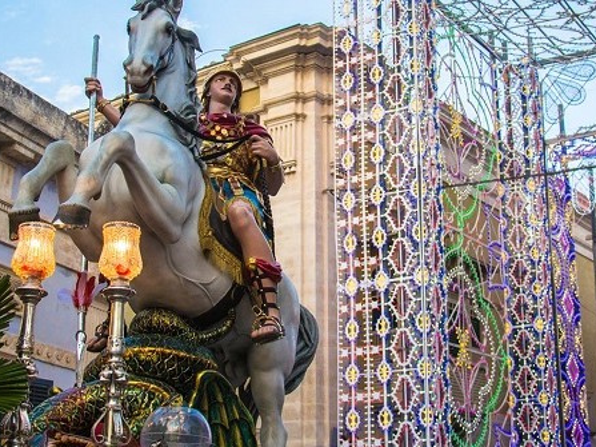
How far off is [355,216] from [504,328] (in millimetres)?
3017

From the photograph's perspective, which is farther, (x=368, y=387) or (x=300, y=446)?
(x=300, y=446)

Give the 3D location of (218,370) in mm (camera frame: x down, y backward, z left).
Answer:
(616, -4165, 335)

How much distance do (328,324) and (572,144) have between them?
5585mm

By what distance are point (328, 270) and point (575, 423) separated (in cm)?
405

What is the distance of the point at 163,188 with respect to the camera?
12.8 ft

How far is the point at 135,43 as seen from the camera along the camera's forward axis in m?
4.29

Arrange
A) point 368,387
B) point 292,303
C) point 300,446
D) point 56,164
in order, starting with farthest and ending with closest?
point 300,446 > point 368,387 > point 292,303 > point 56,164

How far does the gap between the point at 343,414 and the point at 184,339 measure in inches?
279

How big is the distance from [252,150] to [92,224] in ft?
2.97

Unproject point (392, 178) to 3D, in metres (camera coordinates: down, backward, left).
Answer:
(-0.52, -11.22, -1.08)

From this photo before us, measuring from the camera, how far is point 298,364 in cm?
488

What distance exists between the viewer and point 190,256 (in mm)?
4066

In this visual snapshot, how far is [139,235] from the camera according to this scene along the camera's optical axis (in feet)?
12.2

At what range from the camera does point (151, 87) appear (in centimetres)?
430

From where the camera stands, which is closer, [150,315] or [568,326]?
[150,315]

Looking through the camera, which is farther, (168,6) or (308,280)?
(308,280)

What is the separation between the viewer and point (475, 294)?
510 inches

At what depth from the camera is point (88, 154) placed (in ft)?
12.4

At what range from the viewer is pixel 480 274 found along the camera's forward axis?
13.2m

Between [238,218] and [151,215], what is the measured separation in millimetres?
496

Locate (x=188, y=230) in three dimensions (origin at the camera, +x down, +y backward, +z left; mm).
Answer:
(28, -4110, 451)

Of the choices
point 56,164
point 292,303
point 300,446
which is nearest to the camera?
point 56,164
